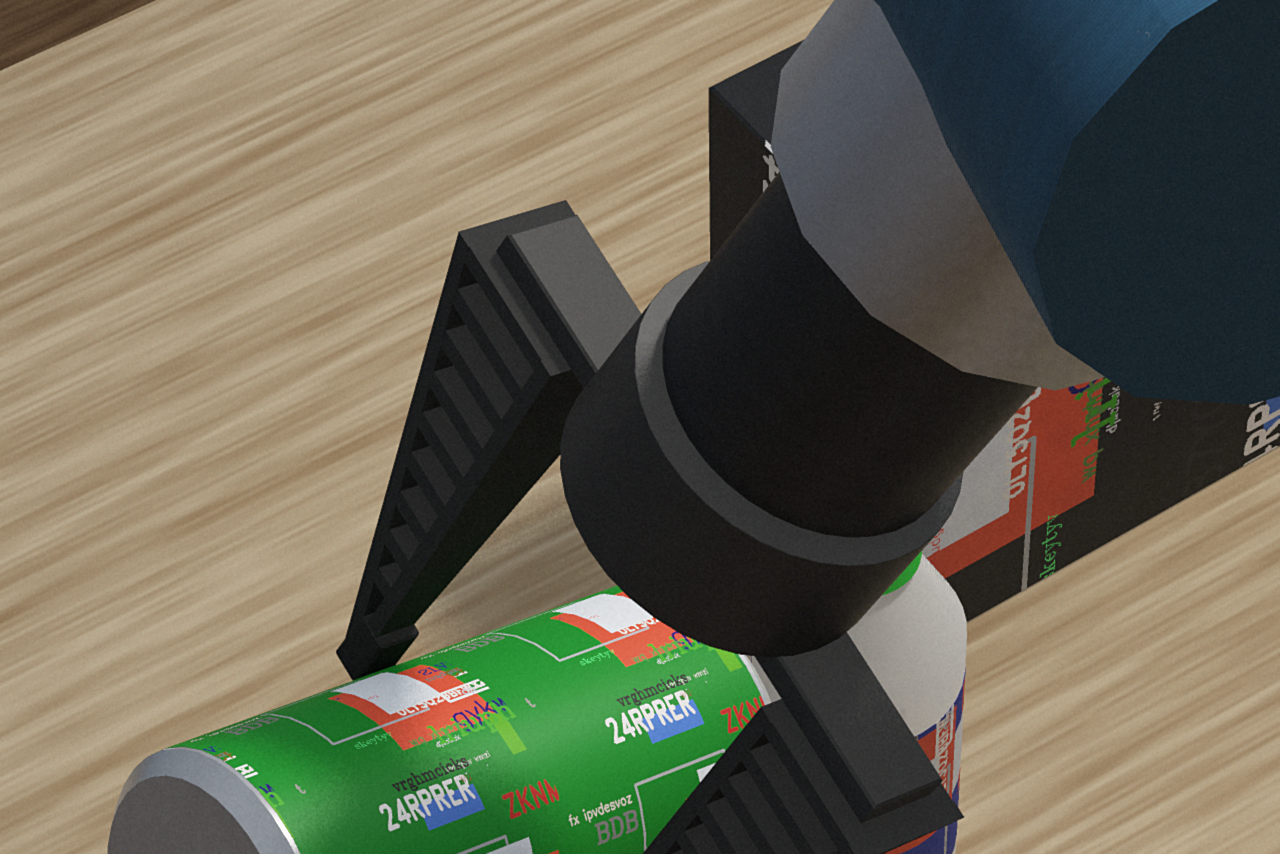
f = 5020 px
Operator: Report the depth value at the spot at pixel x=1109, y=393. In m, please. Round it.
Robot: 1.4 metres
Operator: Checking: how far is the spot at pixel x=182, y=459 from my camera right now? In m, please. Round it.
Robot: 1.4 metres
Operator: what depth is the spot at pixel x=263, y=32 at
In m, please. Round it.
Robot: 1.5 metres
